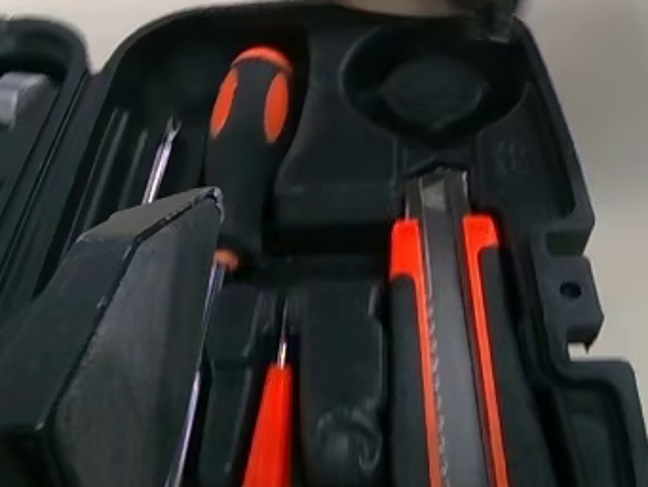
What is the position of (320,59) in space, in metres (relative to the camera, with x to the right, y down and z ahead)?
(-0.001, -0.059, 0.240)

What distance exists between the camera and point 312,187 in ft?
0.682

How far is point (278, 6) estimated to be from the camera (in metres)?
0.251

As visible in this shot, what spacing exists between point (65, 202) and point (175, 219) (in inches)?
5.12

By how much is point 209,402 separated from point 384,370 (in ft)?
0.130

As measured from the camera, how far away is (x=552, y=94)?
20.9 cm

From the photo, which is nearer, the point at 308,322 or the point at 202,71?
the point at 308,322

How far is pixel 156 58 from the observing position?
0.254m

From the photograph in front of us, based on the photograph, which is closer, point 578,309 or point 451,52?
point 578,309

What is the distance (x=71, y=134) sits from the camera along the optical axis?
0.228m

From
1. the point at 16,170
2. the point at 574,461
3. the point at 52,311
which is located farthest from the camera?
the point at 16,170

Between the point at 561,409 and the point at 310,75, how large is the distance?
130 mm

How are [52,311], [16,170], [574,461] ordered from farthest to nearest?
1. [16,170]
2. [574,461]
3. [52,311]

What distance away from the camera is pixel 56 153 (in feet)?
0.733

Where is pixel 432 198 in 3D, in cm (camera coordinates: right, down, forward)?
(3.0, -1.2, 20.3)

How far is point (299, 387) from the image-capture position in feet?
0.571

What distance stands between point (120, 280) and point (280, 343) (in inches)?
4.38

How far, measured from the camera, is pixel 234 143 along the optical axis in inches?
8.62

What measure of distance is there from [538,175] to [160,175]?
0.354 feet

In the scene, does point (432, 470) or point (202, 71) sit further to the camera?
point (202, 71)

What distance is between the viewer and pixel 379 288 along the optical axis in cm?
18.8

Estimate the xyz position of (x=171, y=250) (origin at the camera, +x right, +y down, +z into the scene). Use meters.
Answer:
(-0.017, 0.001, 0.088)
